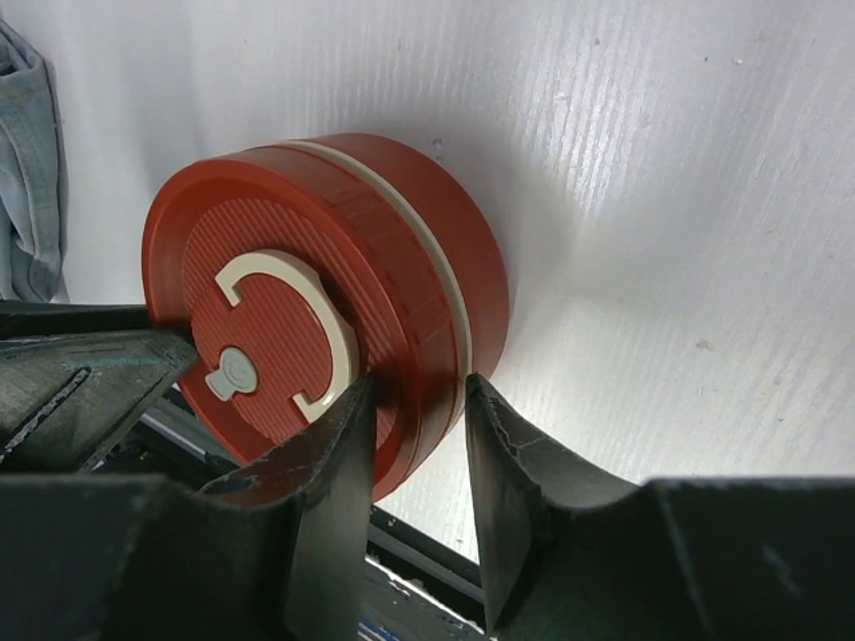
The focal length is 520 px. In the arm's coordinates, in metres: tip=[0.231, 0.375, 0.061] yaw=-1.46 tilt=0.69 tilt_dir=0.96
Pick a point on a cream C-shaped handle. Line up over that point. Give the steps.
Cream C-shaped handle: at (274, 263)
Where the gripper would land: (421, 381)
Gap right in the picture ≈ -0.039 m
Gap up in the picture ≈ 0.032 m
Picture right, in the arm's axes = (cos(yaw), sin(yaw)) = (cos(-1.46), sin(-1.46)) = (0.111, -0.994)
Picture up, in the arm's axes = (-sin(yaw), cos(yaw)) = (0.994, 0.111)
Move = gap right × picture right + gap up × picture up = -0.039 × (0.111, -0.994) + 0.032 × (0.994, 0.111) = (0.027, 0.042) m
New position = tip + move = (0.231, 0.375) + (0.027, 0.042) = (0.258, 0.417) m
Length of the move = √(0.027² + 0.042²) = 0.050 m
Already lined up (within 0.02 m)? 0.050 ≥ 0.02, so no
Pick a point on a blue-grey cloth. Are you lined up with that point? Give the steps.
Blue-grey cloth: at (31, 261)
Where the gripper would land: (421, 381)
Gap right in the picture ≈ -0.328 m
Gap up in the picture ≈ -0.035 m (measured parallel to the ground, though from here the point appears above the landing spot)
Picture right, in the arm's axes = (cos(yaw), sin(yaw)) = (cos(-1.46), sin(-1.46)) = (0.111, -0.994)
Picture up, in the arm's axes = (-sin(yaw), cos(yaw)) = (0.994, 0.111)
Move = gap right × picture right + gap up × picture up = -0.328 × (0.111, -0.994) + (-0.035) × (0.994, 0.111) = (-0.071, 0.322) m
New position = tip + move = (0.231, 0.375) + (-0.071, 0.322) = (0.160, 0.697) m
Length of the move = √((-0.071)² + 0.322²) = 0.330 m
Lined up (within 0.02 m)? 0.330 ≥ 0.02, so no
